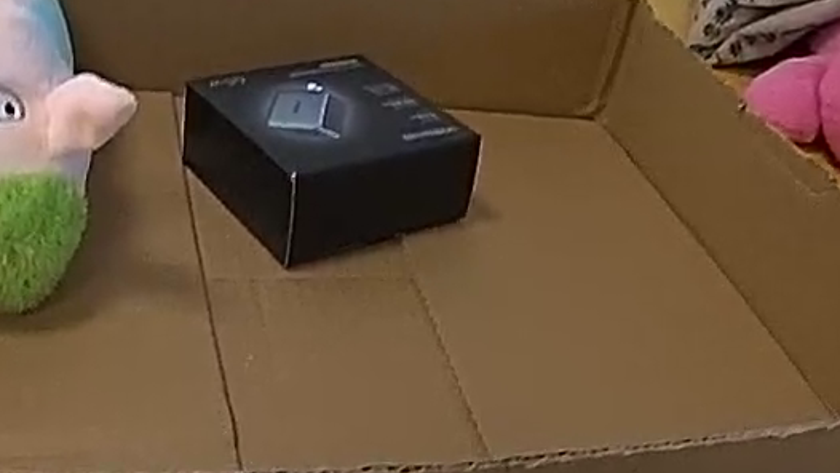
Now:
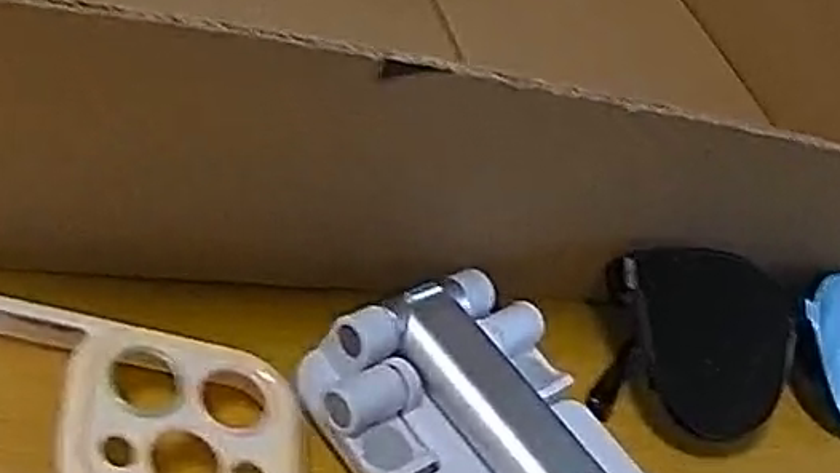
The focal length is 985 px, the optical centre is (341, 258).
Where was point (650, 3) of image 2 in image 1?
[656, 248]
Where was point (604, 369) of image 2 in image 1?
out of view
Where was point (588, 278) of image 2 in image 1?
out of view
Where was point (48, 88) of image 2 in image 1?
out of view
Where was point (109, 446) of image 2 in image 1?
out of view
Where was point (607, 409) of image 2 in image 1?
out of view
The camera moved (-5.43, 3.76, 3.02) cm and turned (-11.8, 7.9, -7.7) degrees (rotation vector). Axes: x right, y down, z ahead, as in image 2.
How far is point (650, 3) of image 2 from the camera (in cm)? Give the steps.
In image 1: (656, 248)
Lens distortion: too large to triangulate
Depth by eye ~ 45.7 cm
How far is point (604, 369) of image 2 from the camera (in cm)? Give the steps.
In image 1: out of view, so can't triangulate
Depth by eye ~ 26.8 cm
